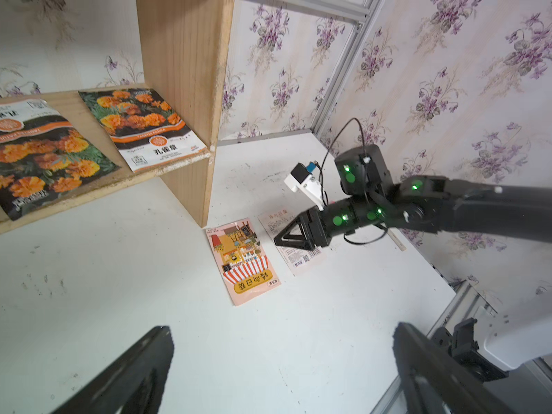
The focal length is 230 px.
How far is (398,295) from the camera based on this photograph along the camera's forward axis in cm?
58.8

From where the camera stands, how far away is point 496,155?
1.917ft

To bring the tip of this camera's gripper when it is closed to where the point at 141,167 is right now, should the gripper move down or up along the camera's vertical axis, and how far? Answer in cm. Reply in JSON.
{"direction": "up", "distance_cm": 10.0}

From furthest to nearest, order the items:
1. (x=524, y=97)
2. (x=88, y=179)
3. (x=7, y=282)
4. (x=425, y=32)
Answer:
1. (x=425, y=32)
2. (x=524, y=97)
3. (x=7, y=282)
4. (x=88, y=179)

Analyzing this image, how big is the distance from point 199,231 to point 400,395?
516 mm

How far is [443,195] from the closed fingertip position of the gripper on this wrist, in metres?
0.311

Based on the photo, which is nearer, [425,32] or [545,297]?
[545,297]

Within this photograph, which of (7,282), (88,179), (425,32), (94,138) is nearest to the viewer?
(88,179)

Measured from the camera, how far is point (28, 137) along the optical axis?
291mm

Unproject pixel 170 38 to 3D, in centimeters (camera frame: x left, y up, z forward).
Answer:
(14.9, 22.5, 33.3)

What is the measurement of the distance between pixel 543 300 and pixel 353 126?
693mm

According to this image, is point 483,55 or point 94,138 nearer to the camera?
point 94,138

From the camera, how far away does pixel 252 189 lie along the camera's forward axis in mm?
654

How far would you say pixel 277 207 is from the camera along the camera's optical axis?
0.643m

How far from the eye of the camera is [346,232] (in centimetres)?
40.4

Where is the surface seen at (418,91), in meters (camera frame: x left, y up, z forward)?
(-0.433, 0.326, 0.684)

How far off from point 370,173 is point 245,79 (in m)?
0.500

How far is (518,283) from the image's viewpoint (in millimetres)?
606

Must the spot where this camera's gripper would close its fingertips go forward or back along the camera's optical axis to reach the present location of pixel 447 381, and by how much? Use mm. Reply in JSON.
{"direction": "back", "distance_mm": 30}

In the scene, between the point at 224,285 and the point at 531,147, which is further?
the point at 531,147

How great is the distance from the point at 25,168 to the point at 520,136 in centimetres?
92.4

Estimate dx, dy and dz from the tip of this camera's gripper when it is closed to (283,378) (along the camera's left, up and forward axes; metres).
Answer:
(-0.011, -0.234, 0.316)

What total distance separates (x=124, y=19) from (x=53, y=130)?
270mm

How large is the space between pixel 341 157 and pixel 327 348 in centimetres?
35.1

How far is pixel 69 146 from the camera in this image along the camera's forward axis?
0.302 meters

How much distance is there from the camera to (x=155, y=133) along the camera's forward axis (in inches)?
14.29

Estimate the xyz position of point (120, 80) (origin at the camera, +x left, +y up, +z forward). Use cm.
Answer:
(33.5, 25.6, 50.9)
